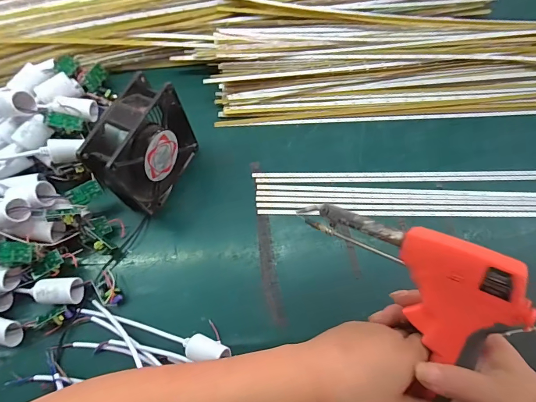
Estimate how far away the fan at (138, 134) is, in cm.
39.3
